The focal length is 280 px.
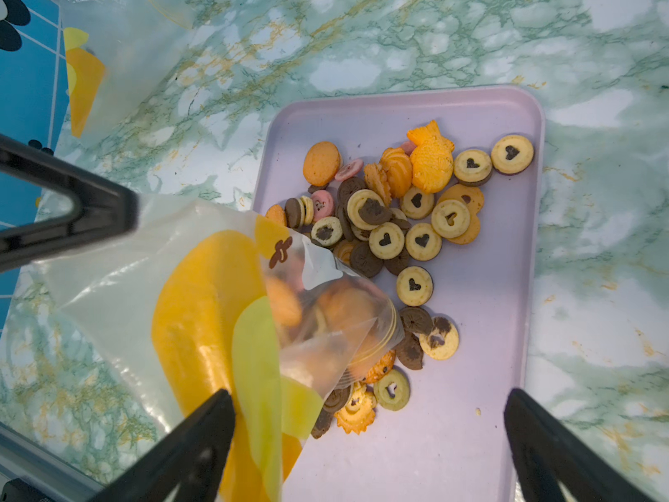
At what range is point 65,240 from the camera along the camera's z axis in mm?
102

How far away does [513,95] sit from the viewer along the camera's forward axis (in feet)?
0.730

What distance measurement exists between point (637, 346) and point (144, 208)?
29.1cm

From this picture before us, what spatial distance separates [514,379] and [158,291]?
0.224m

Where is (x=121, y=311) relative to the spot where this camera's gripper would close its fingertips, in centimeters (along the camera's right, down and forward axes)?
(-8.6, -2.9, 1.4)

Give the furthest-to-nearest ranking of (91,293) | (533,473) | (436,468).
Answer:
(436,468), (91,293), (533,473)

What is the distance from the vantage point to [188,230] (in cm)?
11.5

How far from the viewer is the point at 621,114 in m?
0.195

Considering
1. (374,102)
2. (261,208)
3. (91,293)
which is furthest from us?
(261,208)

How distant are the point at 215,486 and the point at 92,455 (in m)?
0.398

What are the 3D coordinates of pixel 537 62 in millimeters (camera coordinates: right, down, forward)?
(179, -156, 227)

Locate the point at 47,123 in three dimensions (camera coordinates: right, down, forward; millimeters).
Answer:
(-545, -229, 591)

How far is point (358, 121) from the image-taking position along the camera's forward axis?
286mm

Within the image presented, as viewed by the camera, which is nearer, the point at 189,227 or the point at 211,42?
the point at 189,227

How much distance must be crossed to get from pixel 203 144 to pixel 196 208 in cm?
30.9

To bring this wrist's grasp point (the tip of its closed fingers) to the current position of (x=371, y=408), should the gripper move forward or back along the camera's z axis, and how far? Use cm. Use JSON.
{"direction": "forward", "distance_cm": 13.5}

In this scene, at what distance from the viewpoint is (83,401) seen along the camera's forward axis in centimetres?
38.0

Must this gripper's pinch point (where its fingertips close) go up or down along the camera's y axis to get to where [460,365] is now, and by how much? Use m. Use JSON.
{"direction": "down", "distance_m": 0.034}

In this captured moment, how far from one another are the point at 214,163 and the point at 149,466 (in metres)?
0.346

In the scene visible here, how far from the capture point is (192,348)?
0.103 m

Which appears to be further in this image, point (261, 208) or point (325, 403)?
point (261, 208)

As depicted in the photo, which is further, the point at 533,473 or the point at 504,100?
the point at 504,100

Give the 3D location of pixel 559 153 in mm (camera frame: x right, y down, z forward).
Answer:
(183, -74, 209)

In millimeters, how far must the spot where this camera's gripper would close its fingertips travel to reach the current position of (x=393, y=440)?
161

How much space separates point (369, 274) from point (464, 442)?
5.43 inches

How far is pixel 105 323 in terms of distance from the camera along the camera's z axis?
0.109 meters

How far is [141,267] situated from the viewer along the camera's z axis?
110 millimetres
